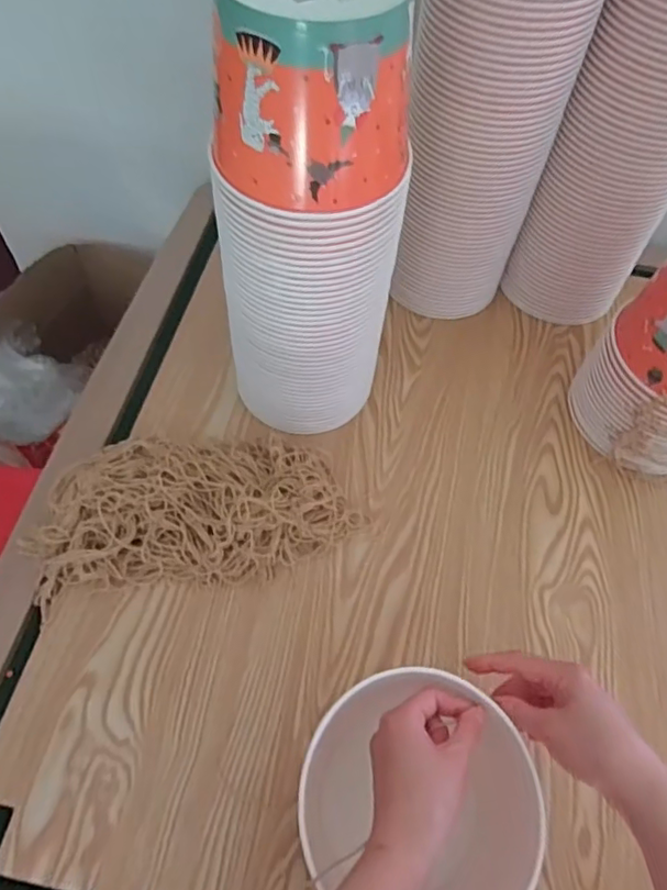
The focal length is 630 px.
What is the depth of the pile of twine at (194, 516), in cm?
63.3
